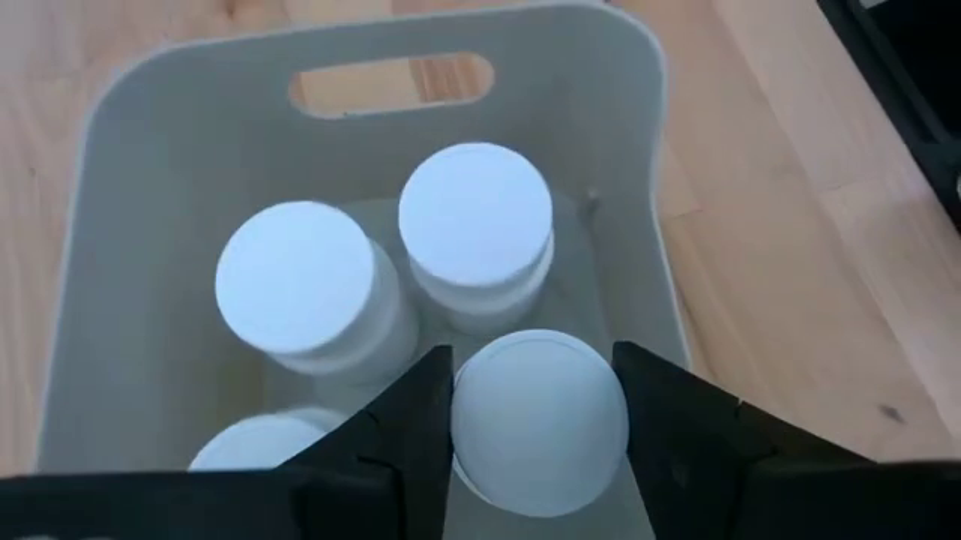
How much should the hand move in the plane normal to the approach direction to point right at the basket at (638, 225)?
Right 3.3 centimeters; up 2.2 centimeters
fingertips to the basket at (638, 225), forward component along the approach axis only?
3.5 centimeters
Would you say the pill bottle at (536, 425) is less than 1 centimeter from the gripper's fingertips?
No
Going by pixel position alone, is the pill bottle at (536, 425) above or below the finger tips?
Below
